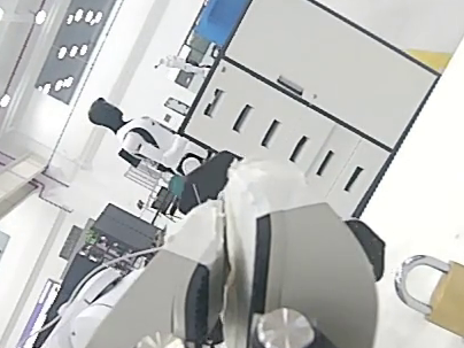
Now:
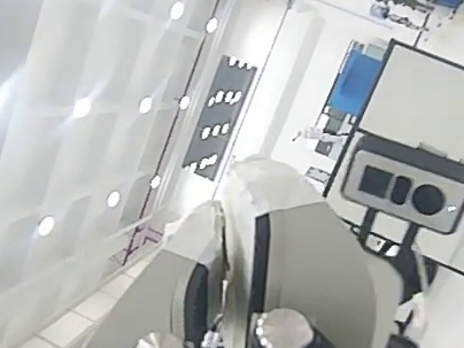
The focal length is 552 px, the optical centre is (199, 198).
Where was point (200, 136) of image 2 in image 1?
[56, 55]
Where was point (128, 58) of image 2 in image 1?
out of view
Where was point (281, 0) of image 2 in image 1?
out of view
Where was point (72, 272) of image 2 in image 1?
out of view
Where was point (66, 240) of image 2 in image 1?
out of view
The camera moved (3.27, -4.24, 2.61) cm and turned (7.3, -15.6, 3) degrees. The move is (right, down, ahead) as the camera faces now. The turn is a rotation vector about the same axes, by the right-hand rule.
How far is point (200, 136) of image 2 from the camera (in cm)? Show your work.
In image 1: (56, 55)
Lens distortion: small
Without the rotation = (56, 55) rotated by (-7.3, 15.6, -3) degrees = (206, 135)
Shift in x = 206 − 200 = 6 px, too small to triangulate
Estimated depth ≈ 647.1 cm
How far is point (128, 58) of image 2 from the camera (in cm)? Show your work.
In image 1: out of view, so can't triangulate
Estimated depth ≈ 606.3 cm
